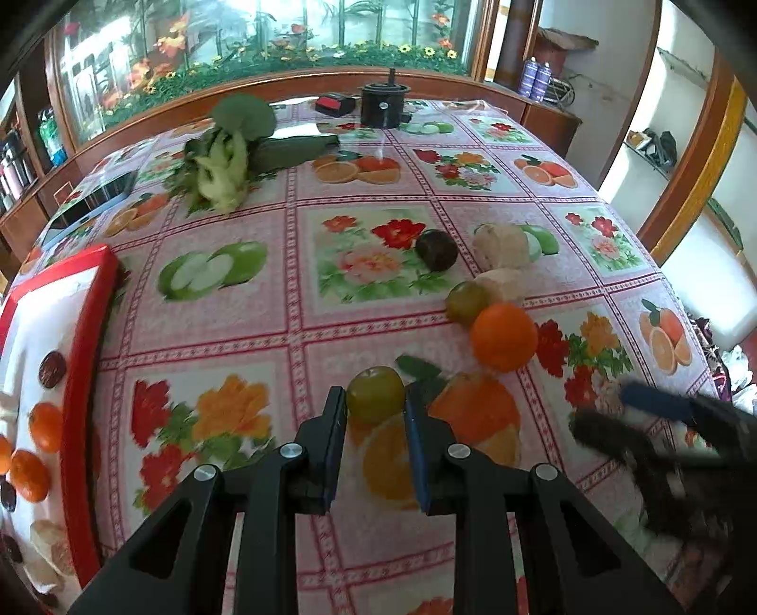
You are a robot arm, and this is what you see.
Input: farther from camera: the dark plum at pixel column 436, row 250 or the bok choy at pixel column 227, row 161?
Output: bok choy
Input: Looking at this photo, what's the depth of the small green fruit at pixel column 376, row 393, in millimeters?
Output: 114
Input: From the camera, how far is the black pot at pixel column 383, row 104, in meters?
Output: 0.305
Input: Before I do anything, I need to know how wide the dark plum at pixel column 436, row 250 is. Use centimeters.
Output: 2.5
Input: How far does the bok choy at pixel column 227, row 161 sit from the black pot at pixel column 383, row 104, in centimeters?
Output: 22.4
